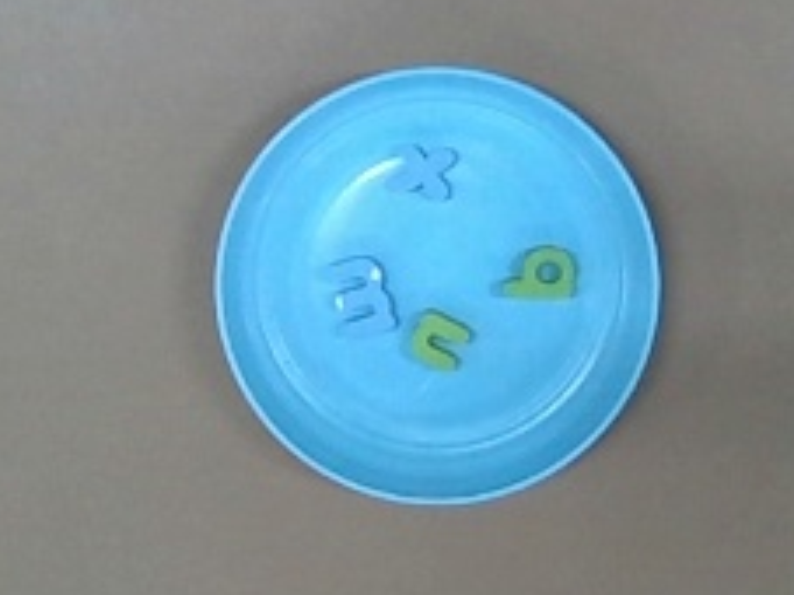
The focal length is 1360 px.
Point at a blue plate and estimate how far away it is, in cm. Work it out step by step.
Pixel: (438, 260)
Edge pixels: (218, 285), (659, 285)
Apparent size = 659 - 218 = 441 px
True size ≈ 19.9 cm
Depth = focal length * true size / apparent size = 1360 * 19.9 / 441 = 61.4 cm
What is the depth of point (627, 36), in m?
0.624
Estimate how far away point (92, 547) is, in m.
0.649
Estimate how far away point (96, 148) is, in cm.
63.0
